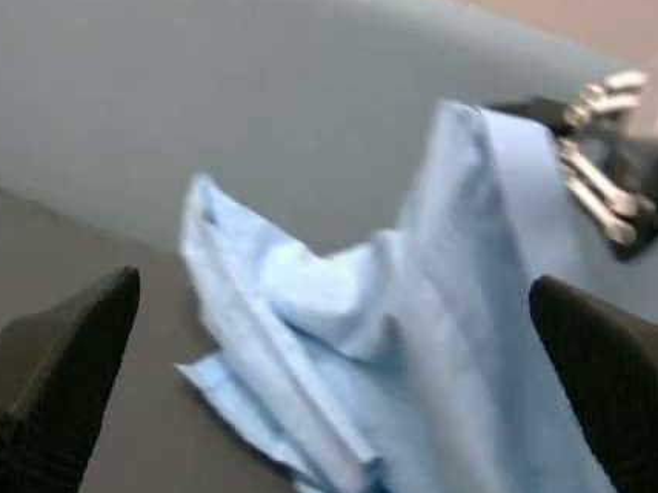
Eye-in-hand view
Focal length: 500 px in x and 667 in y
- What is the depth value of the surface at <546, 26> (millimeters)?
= 779
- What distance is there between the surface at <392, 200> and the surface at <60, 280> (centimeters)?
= 48.3
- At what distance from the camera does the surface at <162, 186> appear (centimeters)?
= 79.3
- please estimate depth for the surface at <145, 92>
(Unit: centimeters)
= 76.0
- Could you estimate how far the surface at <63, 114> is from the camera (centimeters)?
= 76.7
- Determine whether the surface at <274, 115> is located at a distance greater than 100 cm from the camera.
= nope
